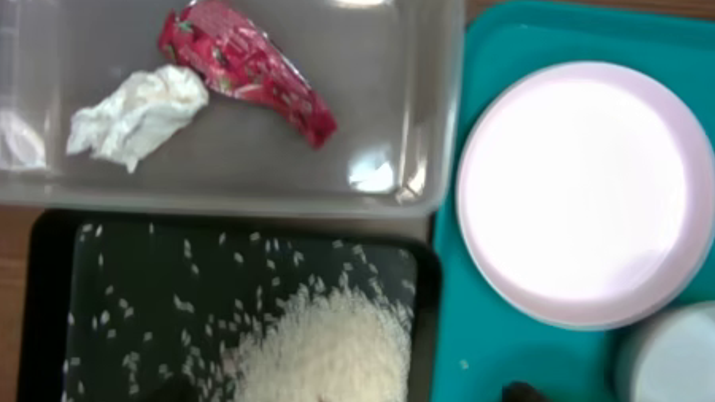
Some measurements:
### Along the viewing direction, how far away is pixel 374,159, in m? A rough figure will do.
Its depth is about 0.37 metres.

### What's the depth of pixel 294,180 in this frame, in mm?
The camera is 372 millimetres from pixel 294,180.

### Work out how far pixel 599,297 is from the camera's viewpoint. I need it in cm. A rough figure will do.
37 centimetres, roughly.

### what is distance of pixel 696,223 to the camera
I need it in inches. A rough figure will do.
14 inches or so.

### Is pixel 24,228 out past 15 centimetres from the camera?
yes

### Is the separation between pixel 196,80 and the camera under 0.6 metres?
yes

